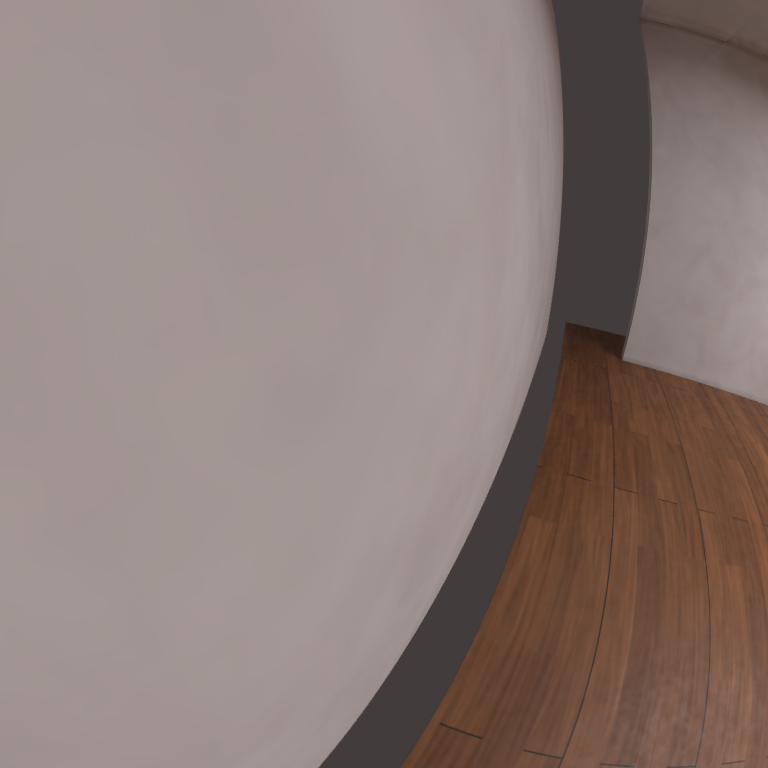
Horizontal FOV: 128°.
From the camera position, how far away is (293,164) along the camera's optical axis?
0.139 metres

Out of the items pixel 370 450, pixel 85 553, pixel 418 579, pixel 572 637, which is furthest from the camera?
pixel 572 637

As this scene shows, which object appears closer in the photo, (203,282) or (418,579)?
(203,282)

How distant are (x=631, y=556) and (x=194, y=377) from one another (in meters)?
1.559

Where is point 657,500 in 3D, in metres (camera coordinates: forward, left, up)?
(1.228, -1.332, -0.567)

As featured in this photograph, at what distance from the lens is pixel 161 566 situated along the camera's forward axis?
123mm

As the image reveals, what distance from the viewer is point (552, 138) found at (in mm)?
1236

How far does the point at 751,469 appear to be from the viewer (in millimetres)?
1227

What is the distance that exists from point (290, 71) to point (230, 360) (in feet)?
0.481

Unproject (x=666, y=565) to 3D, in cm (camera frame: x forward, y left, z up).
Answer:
(92.2, -115.6, -74.3)

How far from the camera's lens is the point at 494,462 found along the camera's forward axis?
127.7 centimetres

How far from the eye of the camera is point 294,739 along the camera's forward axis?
30.3 cm

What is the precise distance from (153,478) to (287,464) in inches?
3.46

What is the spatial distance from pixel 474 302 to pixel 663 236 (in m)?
2.827

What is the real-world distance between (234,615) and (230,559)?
0.052 metres

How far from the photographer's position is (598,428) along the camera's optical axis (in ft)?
5.789

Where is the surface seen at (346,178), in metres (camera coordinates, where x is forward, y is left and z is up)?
(0.175, 0.022, 0.120)

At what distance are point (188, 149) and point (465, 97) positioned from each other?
1.149 feet

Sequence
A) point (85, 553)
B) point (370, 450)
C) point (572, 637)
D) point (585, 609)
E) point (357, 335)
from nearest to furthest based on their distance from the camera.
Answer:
point (85, 553), point (357, 335), point (370, 450), point (572, 637), point (585, 609)

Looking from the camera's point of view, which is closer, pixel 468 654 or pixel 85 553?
pixel 85 553

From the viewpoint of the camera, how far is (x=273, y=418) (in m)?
0.176

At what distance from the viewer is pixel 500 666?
748mm
